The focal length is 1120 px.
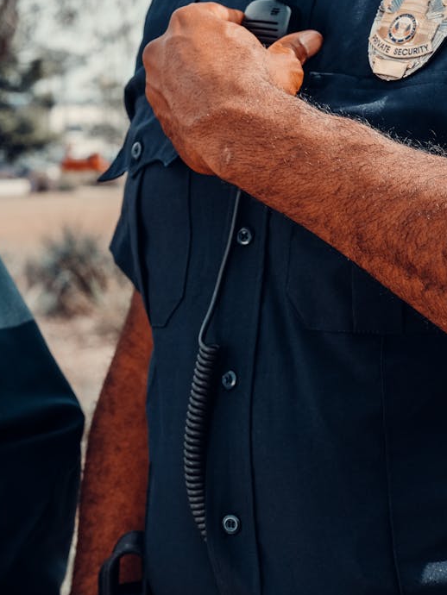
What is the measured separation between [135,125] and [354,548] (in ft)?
2.96

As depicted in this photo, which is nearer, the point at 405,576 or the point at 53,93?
the point at 405,576

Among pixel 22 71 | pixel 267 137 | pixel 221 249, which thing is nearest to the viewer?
pixel 267 137

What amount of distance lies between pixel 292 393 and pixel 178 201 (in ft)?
1.40

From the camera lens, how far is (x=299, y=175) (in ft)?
4.66

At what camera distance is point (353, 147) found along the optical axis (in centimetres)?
140

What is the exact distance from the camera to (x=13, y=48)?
35.6ft

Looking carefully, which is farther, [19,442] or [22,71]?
[22,71]

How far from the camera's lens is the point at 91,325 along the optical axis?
10253mm

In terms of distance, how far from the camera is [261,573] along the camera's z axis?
1.61 meters

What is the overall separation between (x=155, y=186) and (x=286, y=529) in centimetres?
64

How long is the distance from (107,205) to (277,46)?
1027 inches

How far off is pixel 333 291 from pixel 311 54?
35 cm

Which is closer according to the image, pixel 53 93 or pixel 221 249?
pixel 221 249

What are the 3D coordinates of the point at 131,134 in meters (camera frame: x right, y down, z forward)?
(-0.17, -0.30, 2.04)

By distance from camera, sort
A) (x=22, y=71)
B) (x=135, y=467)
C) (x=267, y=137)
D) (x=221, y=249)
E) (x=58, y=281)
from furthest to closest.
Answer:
1. (x=22, y=71)
2. (x=58, y=281)
3. (x=135, y=467)
4. (x=221, y=249)
5. (x=267, y=137)

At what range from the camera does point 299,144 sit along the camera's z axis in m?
1.43

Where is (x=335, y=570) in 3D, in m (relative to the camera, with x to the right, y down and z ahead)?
(0.16, 0.38, 1.54)

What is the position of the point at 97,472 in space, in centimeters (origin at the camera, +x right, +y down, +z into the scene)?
(-25, 34, 216)

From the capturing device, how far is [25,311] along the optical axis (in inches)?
85.1

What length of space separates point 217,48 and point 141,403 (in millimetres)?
849

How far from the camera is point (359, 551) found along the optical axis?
1.52 meters

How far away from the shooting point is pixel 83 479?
7.15 ft
